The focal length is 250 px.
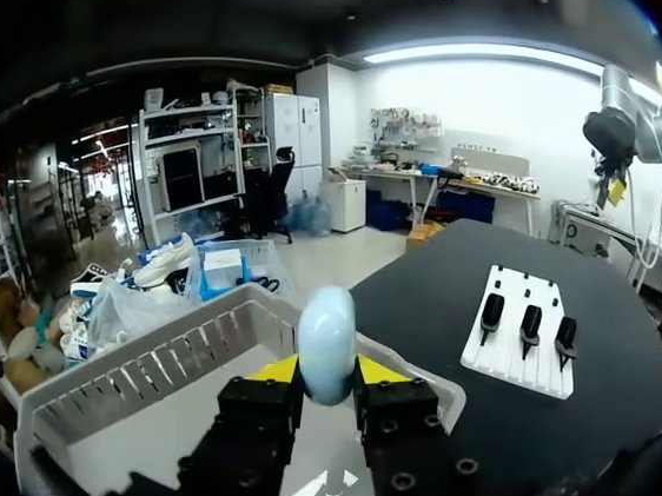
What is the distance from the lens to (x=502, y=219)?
256.8 centimetres

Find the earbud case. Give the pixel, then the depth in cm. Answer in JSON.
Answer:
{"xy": [326, 342], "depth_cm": 9.3}

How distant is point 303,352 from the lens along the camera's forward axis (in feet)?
0.316

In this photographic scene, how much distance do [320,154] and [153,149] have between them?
238.7 centimetres

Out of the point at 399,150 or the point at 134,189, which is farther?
the point at 399,150

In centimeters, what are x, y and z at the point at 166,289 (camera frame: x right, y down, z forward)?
(-56.8, 13.3, 71.4)

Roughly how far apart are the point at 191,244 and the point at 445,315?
2.841 ft

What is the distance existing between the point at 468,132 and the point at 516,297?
10.379 ft

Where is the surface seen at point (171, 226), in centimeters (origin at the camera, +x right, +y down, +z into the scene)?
(-192.2, -28.4, 255.2)

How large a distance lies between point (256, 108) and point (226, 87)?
0.554m

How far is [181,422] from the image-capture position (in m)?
0.166

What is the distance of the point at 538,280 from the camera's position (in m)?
0.364

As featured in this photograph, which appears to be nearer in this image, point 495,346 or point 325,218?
point 495,346

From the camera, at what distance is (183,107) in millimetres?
2149

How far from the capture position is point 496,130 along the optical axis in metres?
2.343

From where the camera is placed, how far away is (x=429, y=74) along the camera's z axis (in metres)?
2.691

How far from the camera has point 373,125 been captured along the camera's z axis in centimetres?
356.9

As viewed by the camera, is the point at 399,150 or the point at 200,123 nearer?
the point at 200,123
